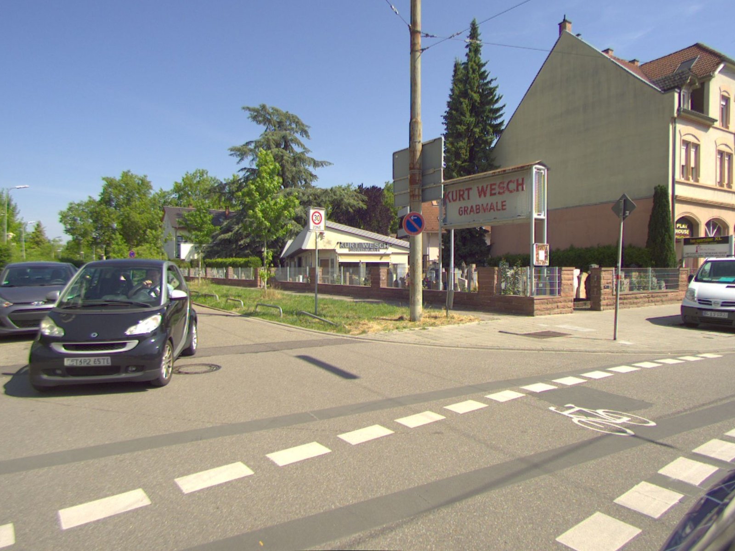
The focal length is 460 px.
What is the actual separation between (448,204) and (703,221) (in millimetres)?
17548

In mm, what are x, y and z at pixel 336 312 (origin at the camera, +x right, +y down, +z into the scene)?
(-944, 1057, 13674)

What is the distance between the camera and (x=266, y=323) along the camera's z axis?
11704mm

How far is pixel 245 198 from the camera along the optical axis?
18.6 m

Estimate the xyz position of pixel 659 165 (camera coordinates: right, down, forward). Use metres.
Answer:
(15.46, -5.62, 24.73)

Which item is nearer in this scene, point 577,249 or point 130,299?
point 130,299

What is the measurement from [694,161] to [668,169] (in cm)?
230

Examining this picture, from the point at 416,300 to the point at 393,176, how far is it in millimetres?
6338

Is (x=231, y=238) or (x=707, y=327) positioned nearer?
(x=707, y=327)

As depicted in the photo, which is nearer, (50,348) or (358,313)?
(50,348)

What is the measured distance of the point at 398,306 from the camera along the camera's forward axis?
648 inches

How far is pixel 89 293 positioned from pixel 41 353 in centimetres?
160

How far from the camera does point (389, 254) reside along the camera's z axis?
2920 centimetres

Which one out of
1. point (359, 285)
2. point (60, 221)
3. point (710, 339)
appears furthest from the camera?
point (60, 221)

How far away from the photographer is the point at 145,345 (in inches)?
211

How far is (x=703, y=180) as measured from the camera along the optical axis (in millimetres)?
25683

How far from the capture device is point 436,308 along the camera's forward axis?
45.4ft

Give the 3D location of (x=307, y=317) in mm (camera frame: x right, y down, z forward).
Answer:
(-1606, 1076, 12053)

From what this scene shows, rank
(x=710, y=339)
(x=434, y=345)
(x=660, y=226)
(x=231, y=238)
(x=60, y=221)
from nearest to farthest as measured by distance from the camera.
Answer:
1. (x=434, y=345)
2. (x=710, y=339)
3. (x=660, y=226)
4. (x=231, y=238)
5. (x=60, y=221)

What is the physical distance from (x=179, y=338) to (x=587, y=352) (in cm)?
681

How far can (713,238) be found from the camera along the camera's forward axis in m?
23.0

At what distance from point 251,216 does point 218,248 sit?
46.0 m

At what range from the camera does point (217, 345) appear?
8.27 meters
